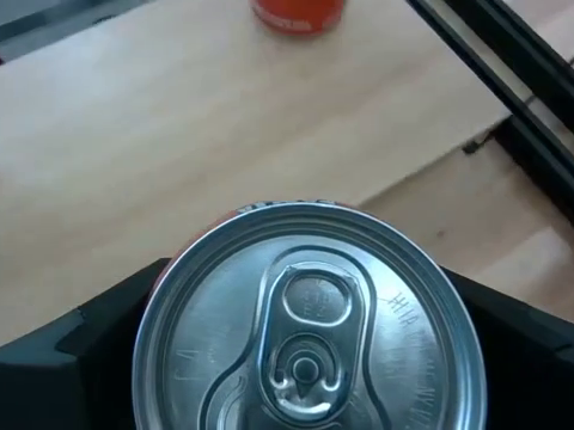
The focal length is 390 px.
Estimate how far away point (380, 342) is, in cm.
7.3
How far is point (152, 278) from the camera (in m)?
0.089
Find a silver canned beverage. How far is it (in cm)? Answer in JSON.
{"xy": [307, 329], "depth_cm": 7.2}
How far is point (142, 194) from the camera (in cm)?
22.0
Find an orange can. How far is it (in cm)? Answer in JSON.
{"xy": [297, 17], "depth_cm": 23.5}
